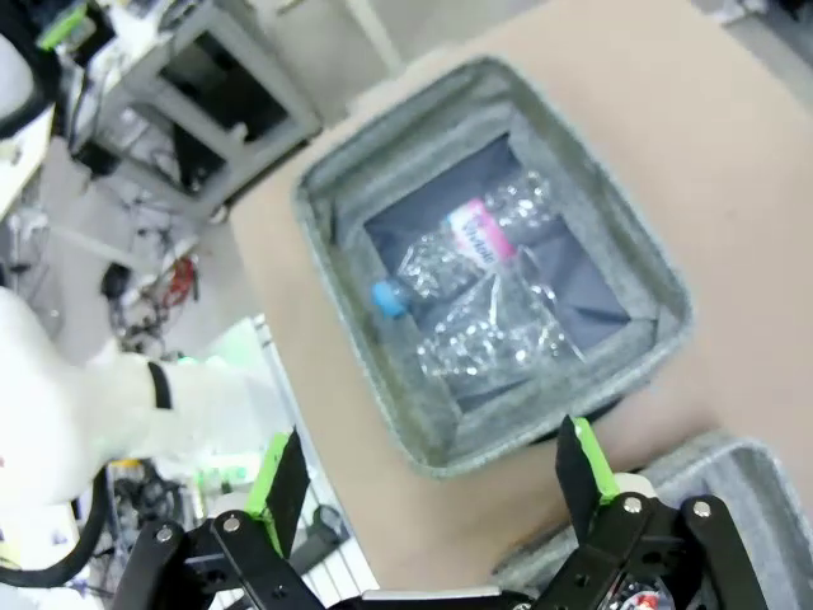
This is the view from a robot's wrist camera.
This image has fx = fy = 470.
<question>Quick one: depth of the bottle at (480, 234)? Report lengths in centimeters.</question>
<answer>39.6</answer>
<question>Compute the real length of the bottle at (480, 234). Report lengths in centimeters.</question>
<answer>18.3</answer>
